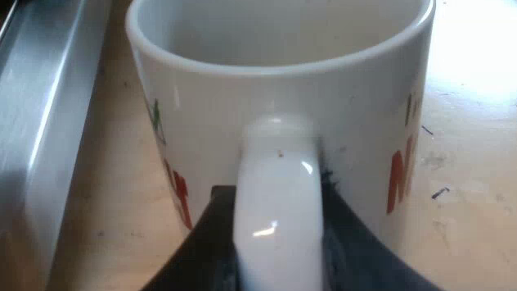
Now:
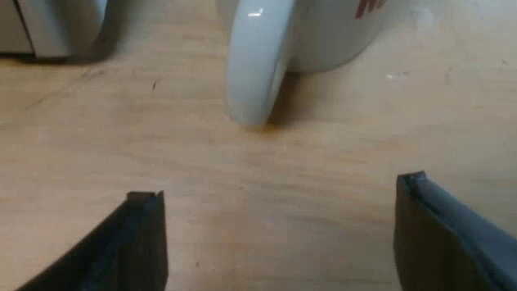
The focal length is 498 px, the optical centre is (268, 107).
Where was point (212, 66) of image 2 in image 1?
out of view
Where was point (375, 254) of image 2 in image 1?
out of view
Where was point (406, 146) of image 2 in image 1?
out of view
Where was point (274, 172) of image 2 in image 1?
out of view
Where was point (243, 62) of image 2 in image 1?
out of view
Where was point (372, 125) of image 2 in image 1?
out of view
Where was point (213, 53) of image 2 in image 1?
out of view
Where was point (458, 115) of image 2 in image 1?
out of view
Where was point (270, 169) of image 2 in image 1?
out of view
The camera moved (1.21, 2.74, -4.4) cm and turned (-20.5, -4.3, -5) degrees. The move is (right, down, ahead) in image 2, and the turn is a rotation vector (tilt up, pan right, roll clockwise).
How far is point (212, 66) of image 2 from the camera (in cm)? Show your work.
Match in image 1: out of view, so can't triangulate
Depth by eye ~ 23.1 cm
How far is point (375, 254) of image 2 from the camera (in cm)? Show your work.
Match in image 1: out of view, so can't triangulate
Depth by eye ~ 19.9 cm
